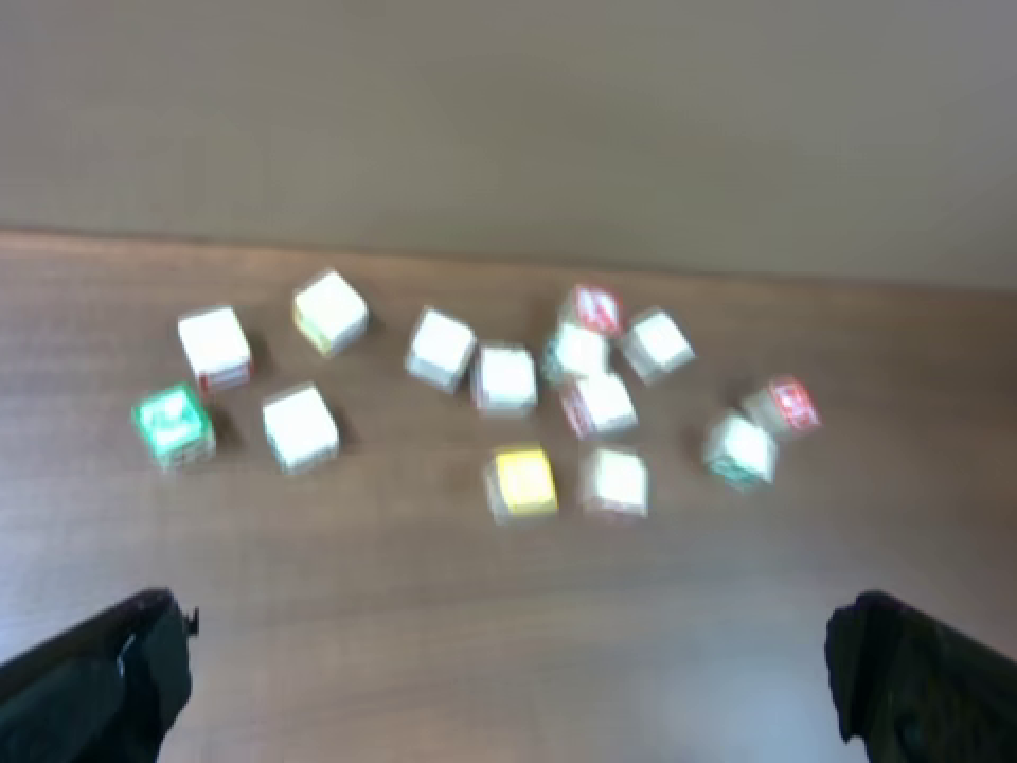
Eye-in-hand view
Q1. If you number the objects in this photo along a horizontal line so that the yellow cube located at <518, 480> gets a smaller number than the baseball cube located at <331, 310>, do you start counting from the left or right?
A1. Right

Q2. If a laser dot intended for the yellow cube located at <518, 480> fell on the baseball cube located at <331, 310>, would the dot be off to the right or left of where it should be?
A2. Left

